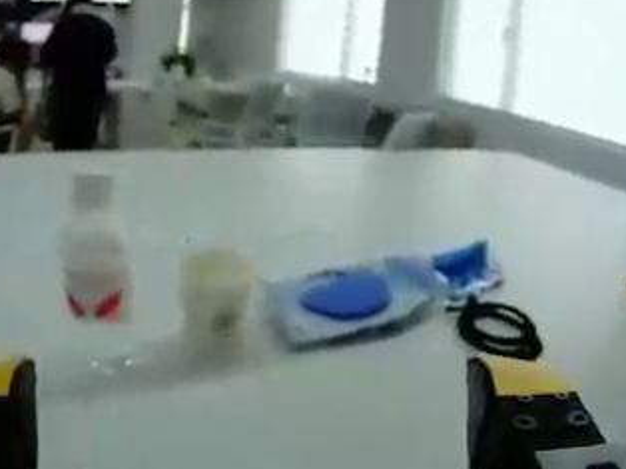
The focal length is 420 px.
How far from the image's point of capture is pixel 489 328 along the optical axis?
1.562ft

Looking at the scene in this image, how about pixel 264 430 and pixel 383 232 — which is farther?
pixel 383 232

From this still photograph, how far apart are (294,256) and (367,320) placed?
183mm

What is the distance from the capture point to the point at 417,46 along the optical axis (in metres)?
2.925

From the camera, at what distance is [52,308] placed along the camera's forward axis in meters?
0.379

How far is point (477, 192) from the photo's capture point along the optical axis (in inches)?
43.34

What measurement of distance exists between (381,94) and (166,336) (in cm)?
326.4

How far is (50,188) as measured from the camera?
68.9 centimetres

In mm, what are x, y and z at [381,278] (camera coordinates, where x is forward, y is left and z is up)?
(524, -86, -55)

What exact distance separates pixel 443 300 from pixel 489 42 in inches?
100.95

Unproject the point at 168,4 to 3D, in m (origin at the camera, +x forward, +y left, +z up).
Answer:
(4.910, 1.908, 3.112)

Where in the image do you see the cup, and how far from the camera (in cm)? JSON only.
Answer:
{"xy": [214, 300], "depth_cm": 34.6}

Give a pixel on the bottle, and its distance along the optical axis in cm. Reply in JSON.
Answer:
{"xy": [92, 272], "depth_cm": 27.4}

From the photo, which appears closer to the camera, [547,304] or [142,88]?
[547,304]

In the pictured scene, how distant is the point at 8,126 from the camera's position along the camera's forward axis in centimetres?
198.8

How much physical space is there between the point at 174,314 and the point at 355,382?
0.198 m

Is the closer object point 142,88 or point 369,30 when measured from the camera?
point 142,88

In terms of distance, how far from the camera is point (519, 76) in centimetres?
233.6

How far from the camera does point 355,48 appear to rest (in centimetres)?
351.3
